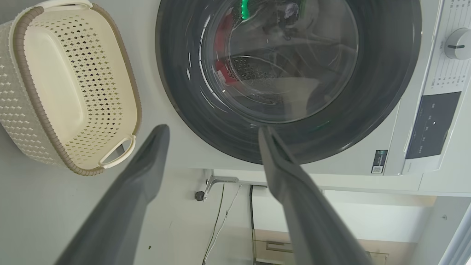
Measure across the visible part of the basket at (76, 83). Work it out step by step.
True size: about 24.9 cm
Endpoints: (1, 122), (127, 58)
Size in pixels = sqrt((127 - 1)^2 + (122 - 58)^2) = 141 px
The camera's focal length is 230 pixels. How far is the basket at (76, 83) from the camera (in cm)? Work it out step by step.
Distance = focal length * true size / size in pixels = 230 * 24.9 / 141 = 40.6 cm
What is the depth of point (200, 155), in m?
0.60
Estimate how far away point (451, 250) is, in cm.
242.7
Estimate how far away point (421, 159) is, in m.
0.49
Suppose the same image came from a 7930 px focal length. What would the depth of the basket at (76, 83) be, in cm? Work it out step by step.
Distance = focal length * true size / size in pixels = 7930 * 24.9 / 141 = 1400.4 cm
